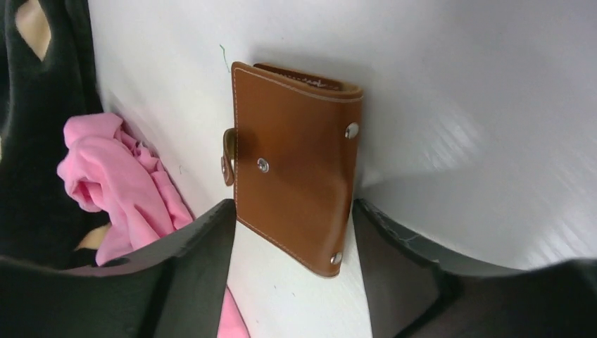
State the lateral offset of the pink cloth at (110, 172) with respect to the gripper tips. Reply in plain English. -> With respect to the gripper tips, the lateral displacement of the pink cloth at (110, 172) is 17.0 centimetres left.
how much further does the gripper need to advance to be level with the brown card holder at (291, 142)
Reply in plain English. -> Ignoring sideways offset, the brown card holder at (291, 142) is ahead of the fingertips along the gripper's axis by 2.4 centimetres.
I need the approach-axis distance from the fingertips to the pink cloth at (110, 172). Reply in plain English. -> Along where the gripper points, the separation between its tips and the pink cloth at (110, 172) is 9.3 centimetres.
